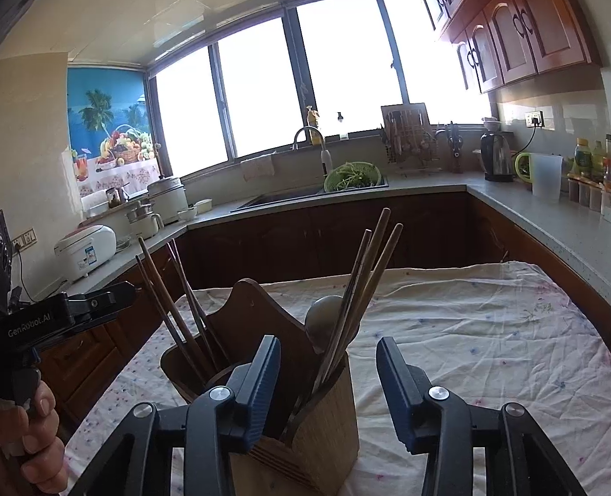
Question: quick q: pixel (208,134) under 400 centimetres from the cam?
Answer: Yes.

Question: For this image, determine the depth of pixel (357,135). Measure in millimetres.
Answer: I'd say 1628 millimetres.

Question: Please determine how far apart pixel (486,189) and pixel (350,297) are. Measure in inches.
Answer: Roughly 39.9 inches.

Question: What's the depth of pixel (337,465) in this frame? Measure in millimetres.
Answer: Estimated at 156 millimetres.

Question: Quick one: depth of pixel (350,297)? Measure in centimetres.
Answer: About 13.3 centimetres from the camera.

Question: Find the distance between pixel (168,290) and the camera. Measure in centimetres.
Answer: I'd estimate 122.2 centimetres.

